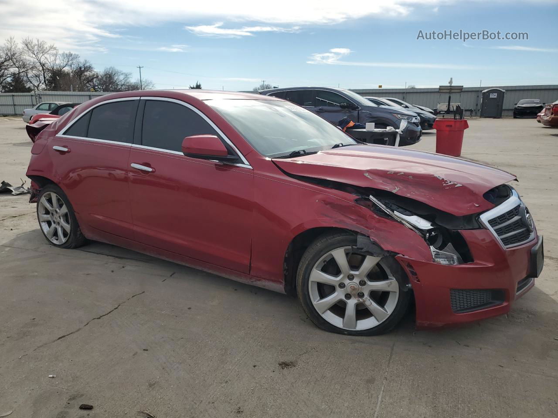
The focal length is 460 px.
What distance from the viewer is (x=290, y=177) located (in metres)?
3.10

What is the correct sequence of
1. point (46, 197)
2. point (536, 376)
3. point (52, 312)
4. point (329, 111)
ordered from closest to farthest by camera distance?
point (536, 376)
point (52, 312)
point (46, 197)
point (329, 111)

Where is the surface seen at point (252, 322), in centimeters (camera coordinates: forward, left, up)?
(320, 18, -80)

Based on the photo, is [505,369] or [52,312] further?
[52,312]

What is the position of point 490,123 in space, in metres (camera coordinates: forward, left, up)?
(26.91, -12.44, 5.01)

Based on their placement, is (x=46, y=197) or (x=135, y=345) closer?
(x=135, y=345)

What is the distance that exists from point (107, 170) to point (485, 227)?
122 inches

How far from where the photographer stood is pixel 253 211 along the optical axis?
3195 mm

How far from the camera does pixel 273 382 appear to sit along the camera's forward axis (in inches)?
99.3

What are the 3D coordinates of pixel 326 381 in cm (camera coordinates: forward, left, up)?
(252, -26, -95)

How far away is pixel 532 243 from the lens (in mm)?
2957

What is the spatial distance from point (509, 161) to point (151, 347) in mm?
10061

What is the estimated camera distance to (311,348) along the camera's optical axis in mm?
2848

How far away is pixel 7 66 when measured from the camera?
62.7 meters

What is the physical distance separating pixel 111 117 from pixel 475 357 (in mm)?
3591

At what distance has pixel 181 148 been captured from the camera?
3.60 metres

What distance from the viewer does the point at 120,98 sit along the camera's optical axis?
168 inches

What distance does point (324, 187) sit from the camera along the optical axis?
2.98 metres

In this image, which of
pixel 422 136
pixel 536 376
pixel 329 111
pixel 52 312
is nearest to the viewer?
pixel 536 376

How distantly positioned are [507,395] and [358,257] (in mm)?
1087

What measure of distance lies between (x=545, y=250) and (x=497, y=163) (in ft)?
20.8

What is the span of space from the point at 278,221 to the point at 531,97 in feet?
136

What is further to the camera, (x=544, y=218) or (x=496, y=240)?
(x=544, y=218)
